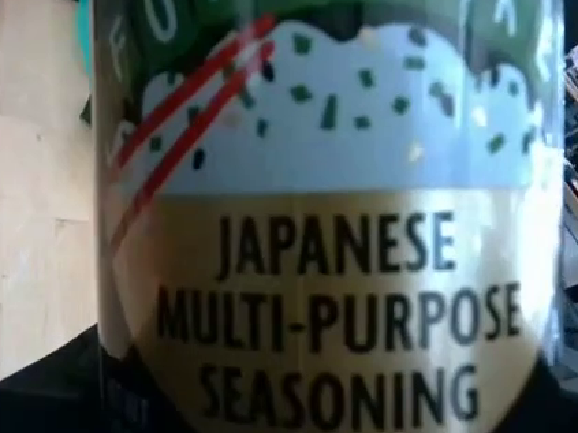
The distance from the camera to the spot at pixel (x=129, y=351) is 5.9 centimeters.
In camera coordinates, the spot at pixel (x=488, y=25) has a depth of 5.5 centimeters.
The spot at pixel (x=116, y=294) is at a depth of 6.0 centimeters.
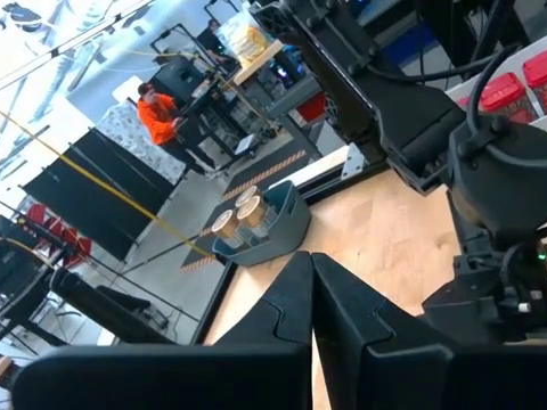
The distance from the camera to the spot at pixel (x=104, y=160) is 508.7 centimeters.
In camera coordinates, the spot at pixel (x=68, y=84) has a depth of 465.7 centimeters.
The spot at pixel (x=301, y=155) is at a depth of 353.0 centimeters.
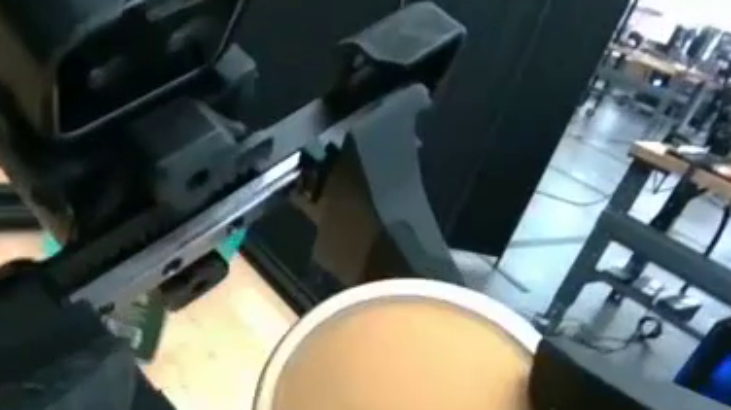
The distance from the camera to the spot at pixel (x=415, y=381) is 11.7 centimeters.
In camera coordinates, the spot at pixel (x=698, y=372) has a depth of 222.7 centimeters.
The spot at pixel (x=207, y=45) is at a depth of 12.9 centimeters.
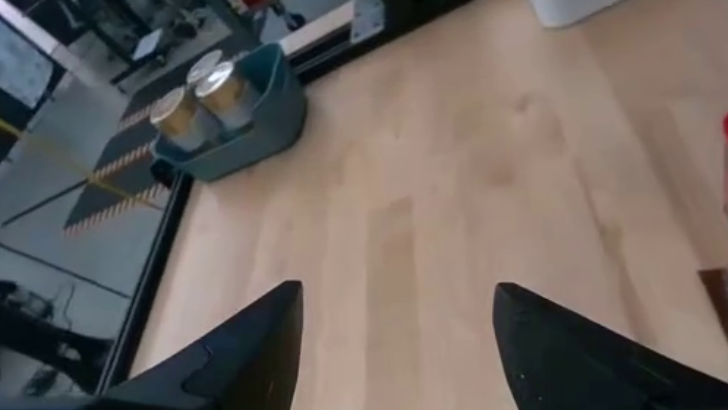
The distance from the camera to the spot at pixel (x=224, y=217) is 60.0 centimeters.
In camera coordinates, the spot at pixel (x=128, y=233) has a depth of 263.5 centimeters.
The spot at pixel (x=620, y=378) is at a depth of 6.2 centimeters.
